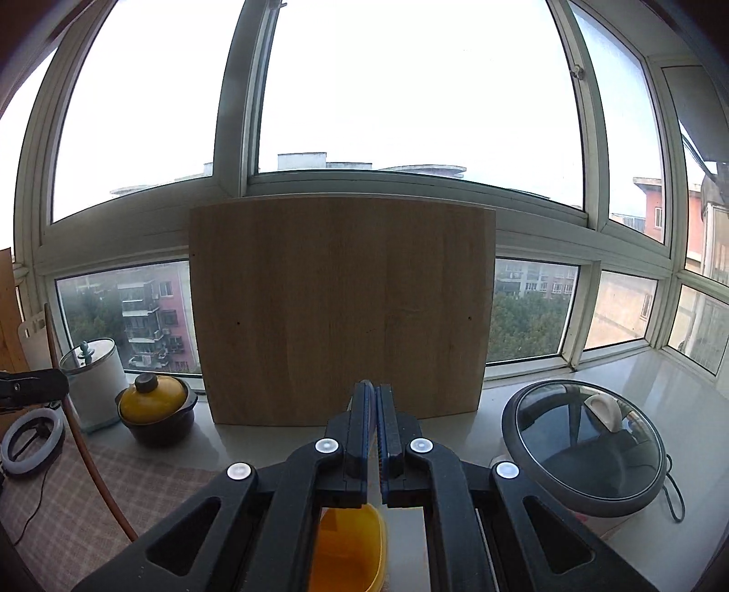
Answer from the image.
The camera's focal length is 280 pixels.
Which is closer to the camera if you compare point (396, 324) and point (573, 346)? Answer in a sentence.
Of point (573, 346) and point (396, 324), the one nearer the lens is point (396, 324).
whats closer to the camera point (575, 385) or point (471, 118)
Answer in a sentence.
In this photo, of point (575, 385) and point (471, 118), the one closer to the camera is point (575, 385).
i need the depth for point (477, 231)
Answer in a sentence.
The camera depth at point (477, 231) is 470 millimeters.
